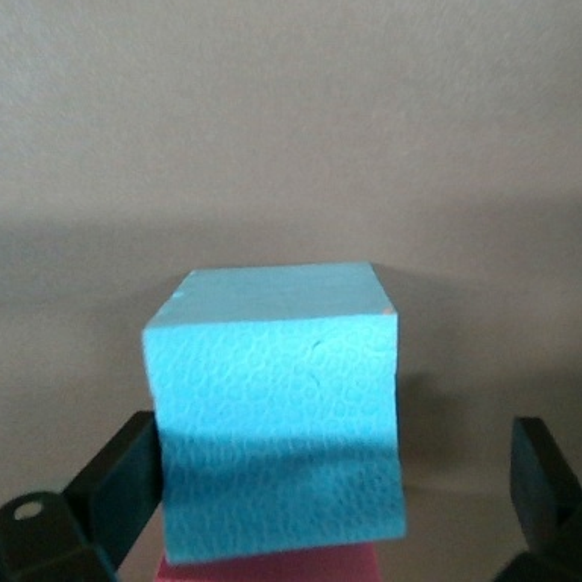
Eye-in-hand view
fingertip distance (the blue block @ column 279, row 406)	3.3 cm
